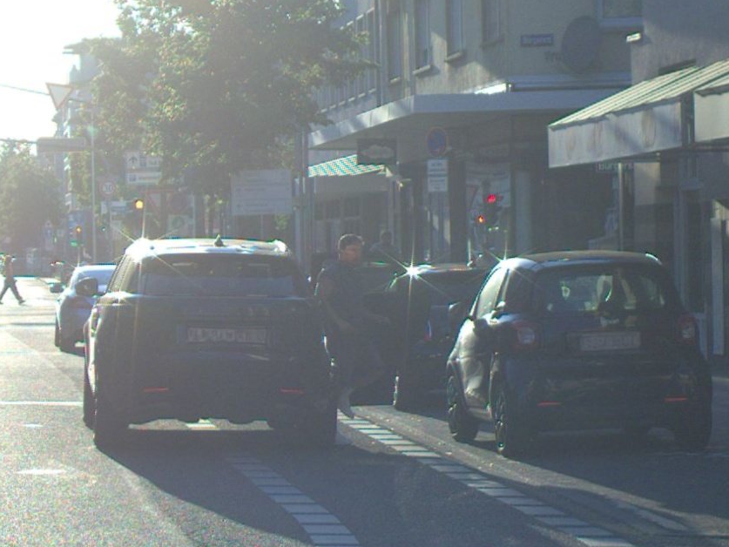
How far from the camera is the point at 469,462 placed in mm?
22660

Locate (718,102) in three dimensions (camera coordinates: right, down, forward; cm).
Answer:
(438, -211, 3722)

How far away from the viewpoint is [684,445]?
78.9 ft

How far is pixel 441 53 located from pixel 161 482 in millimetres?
40183

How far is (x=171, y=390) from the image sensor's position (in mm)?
22664

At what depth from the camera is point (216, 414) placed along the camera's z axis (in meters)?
23.4

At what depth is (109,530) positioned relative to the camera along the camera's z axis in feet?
55.1

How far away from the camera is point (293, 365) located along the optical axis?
2290 centimetres

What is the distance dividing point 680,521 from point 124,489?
12.3ft

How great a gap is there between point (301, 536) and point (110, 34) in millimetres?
56418

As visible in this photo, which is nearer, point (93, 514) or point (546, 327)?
point (93, 514)

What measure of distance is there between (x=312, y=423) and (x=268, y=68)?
2631cm

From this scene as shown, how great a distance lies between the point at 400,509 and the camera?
60.7 feet

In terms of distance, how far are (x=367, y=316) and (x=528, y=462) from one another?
225 centimetres

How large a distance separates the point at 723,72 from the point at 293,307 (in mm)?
13555

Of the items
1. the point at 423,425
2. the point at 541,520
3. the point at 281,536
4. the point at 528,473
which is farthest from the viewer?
the point at 423,425

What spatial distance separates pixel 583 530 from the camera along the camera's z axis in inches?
690

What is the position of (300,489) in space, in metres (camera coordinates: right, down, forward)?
(-0.43, 1.43, 19.87)

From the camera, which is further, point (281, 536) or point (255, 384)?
point (255, 384)

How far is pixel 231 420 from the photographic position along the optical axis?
2376 centimetres

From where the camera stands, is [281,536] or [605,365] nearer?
[281,536]

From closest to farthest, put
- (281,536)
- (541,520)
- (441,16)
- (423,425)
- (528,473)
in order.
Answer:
(281,536) → (541,520) → (528,473) → (423,425) → (441,16)

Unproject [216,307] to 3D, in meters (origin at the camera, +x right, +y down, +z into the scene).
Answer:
(-1.13, 0.26, 22.80)
